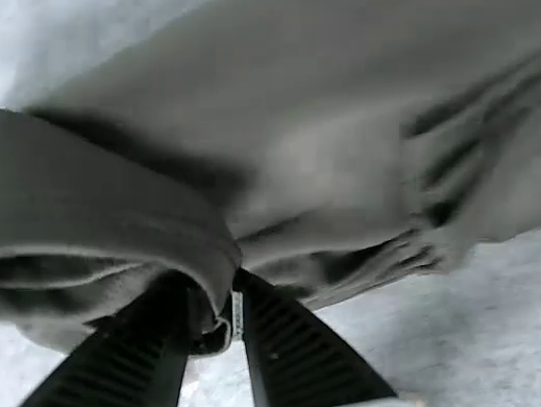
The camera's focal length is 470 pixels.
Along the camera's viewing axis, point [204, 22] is 145 millimeters out.
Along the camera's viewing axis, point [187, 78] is 149 millimeters out.
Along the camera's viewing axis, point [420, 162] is 181 millimeters out.
